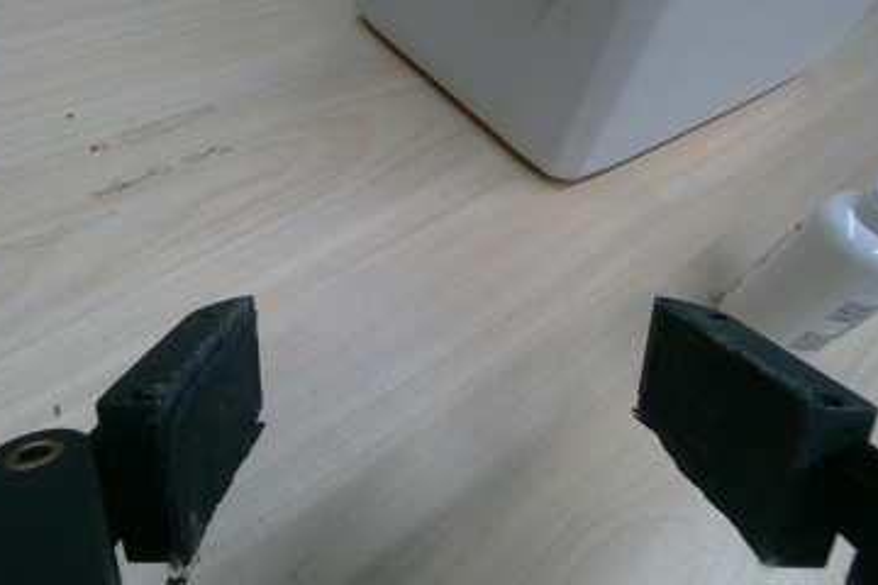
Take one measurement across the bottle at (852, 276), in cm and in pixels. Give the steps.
Real size ≈ 3.1 cm
Edge pixels: (810, 216), (877, 312)
Size in the image = √((877 - 810)² + (312 - 216)²) = 117 px
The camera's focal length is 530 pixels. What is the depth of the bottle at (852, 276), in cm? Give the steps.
Depth = focal length × real size / size in the image = 530 × 3.1 / 117 = 14.0 cm
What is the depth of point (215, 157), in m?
0.20
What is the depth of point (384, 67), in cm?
24.8
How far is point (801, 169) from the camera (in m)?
0.24
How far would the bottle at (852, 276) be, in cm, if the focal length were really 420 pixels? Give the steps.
Depth = focal length × real size / size in the image = 420 × 3.1 / 117 = 11.1 cm
